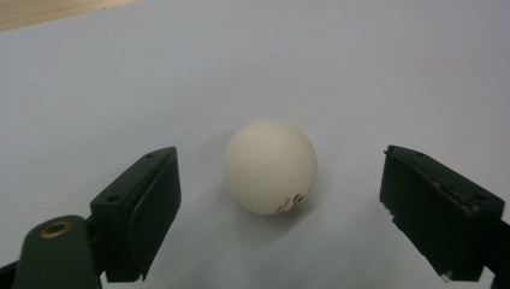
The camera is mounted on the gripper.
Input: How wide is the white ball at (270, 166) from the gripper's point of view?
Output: 3.7 cm
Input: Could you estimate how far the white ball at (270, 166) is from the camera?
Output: 9.7 cm
